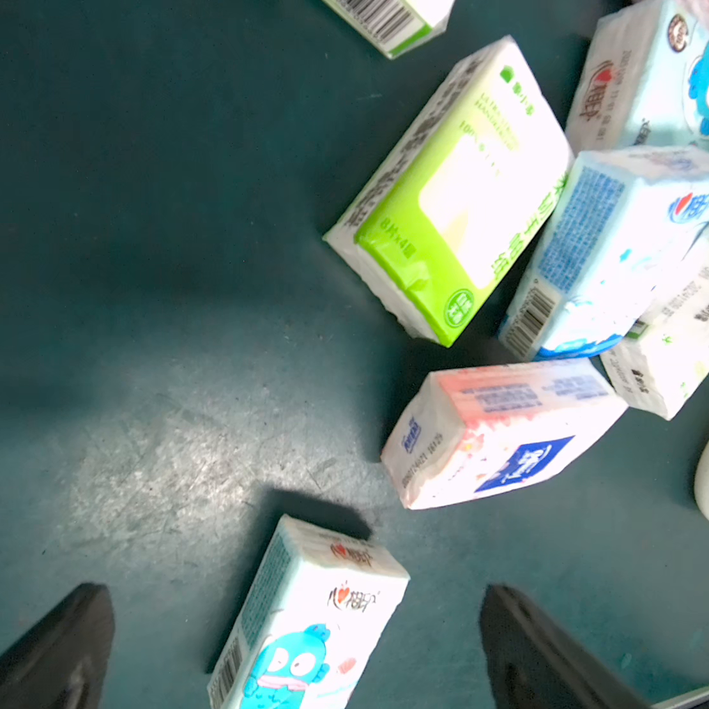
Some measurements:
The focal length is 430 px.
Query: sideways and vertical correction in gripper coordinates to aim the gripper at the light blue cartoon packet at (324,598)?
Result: Right by 0.3 inches / down by 1.8 inches
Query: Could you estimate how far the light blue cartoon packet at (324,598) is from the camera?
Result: 5.9 inches
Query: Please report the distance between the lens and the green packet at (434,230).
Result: 5.0 inches
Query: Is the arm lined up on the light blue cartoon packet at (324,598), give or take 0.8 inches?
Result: No
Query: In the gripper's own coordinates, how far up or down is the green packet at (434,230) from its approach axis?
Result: Up by 2.6 inches
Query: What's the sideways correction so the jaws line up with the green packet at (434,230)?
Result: Right by 1.6 inches
